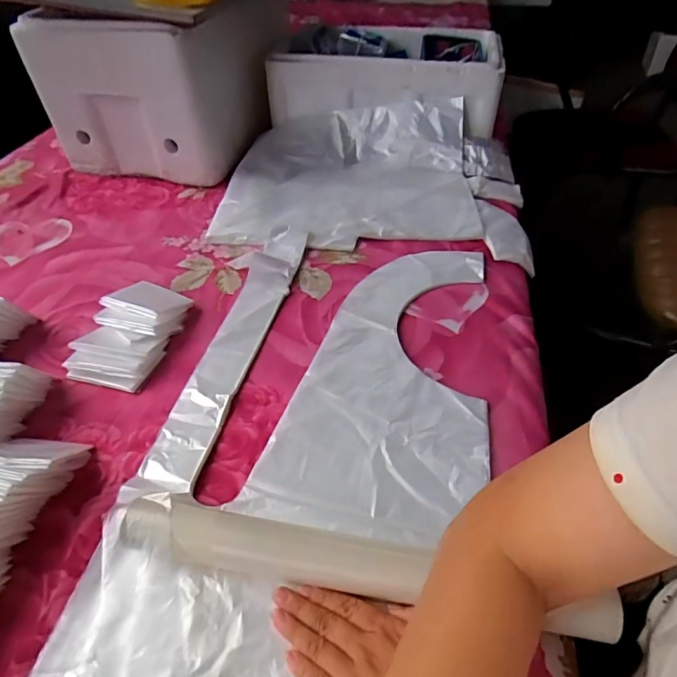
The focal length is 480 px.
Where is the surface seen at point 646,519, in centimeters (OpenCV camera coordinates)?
(14.0, 8.2, 21.6)

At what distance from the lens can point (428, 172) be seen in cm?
79.6

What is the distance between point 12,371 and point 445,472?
41.2 centimetres

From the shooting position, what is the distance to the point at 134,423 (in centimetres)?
47.1

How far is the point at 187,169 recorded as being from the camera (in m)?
0.774

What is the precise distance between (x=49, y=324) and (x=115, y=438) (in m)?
0.206

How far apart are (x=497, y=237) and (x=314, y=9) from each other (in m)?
1.572

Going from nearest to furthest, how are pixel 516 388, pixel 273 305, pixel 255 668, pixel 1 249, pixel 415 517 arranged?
pixel 255 668 < pixel 415 517 < pixel 516 388 < pixel 273 305 < pixel 1 249

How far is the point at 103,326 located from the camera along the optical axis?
21.30 inches

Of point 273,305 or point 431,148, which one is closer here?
point 273,305

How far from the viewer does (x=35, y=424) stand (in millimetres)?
469

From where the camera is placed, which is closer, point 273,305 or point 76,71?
point 273,305

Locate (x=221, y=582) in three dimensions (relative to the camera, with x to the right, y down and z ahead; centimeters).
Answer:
(-9.0, 18.7, 36.5)

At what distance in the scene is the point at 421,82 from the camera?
2.552 ft

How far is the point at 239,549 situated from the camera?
358 millimetres

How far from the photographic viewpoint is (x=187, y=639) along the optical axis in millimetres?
339

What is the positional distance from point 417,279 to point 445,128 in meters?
0.338

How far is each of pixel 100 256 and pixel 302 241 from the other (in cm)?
27.8

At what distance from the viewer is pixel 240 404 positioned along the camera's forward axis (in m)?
0.487

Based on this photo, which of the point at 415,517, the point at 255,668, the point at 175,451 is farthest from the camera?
the point at 175,451

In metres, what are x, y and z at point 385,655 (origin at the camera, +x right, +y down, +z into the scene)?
(0.031, 0.205, 0.308)

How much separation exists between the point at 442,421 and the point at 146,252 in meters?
0.469

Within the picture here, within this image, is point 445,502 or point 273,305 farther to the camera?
point 273,305
